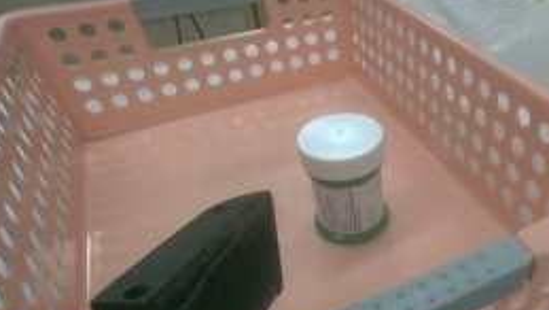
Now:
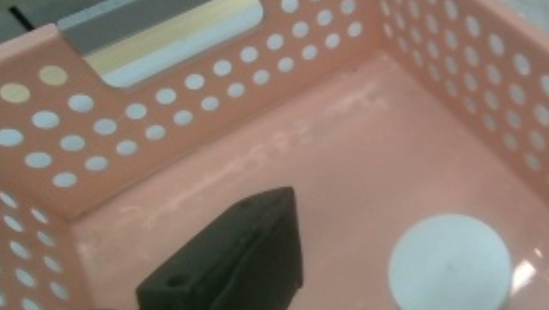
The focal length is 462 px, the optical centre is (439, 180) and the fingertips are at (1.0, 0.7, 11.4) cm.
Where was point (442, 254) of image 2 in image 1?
[337, 127]
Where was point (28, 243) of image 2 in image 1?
[54, 148]
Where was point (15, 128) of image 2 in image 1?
[76, 56]
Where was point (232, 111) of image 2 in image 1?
[228, 90]
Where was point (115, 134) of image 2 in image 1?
[141, 82]
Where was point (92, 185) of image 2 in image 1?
[110, 117]
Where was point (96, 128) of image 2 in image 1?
[129, 73]
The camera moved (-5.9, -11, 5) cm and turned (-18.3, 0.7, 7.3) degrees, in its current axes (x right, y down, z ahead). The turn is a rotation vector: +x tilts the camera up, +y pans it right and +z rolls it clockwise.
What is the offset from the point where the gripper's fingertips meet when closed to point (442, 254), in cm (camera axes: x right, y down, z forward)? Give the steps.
Match in image 1: (337, 127)
Lens distortion: small
With the camera's turn undone = (337, 127) rotated by (18.3, -0.7, -7.3) degrees = (305, -18)
Parallax in y = -18 - 254 = -272 px
Pixels from centre = -18 - 180 = -198 px
Depth = (focal length * move down - pixels from centre * move ahead) / parallax = (462 * (-11) - (-198) * 5) / (-272) = (-5082 - (-990)) / (-272) = -4092 / (-272) = 15.0 cm
Right of the camera = (x - centre x) * depth / focal length = (442 - 439) * 15.0 / 462 = 0.1 cm
Down from the camera = (y - centre y) * depth / focal length = (254 - 180) * 15.0 / 462 = 2.4 cm
From the fingertips = (right, down, depth) - fingertips = (0.1, 2.4, 15.0) - (1.0, 0.7, 11.4) = (-0.9, 1.7, 3.6) cm
Would closing now pinch that exact spot? no
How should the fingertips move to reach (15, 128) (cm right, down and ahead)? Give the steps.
Match in image 1: (76, 56)
Lens distortion: small
With the camera's turn undone = (76, 56) rotated by (18.3, -0.7, -7.3) degrees = (-9, -67)
Parallax in y = -67 - 128 = -195 px
Pixels from centre = -67 - 180 = -247 px
Depth = (focal length * move down - pixels from centre * move ahead) / parallax = (462 * (-11) - (-247) * 5) / (-195) = (-5082 - (-1235)) / (-195) = -3847 / (-195) = 19.7 cm
Right of the camera ≈ -18.3 cm
Down from the camera ≈ -2.3 cm
From the fingertips = (right, down, depth) - fingertips = (-18.3, -2.3, 19.7) - (1.0, 0.7, 11.4) = (-19.3, -3.0, 8.3) cm
Would closing now pinch that exact spot? no
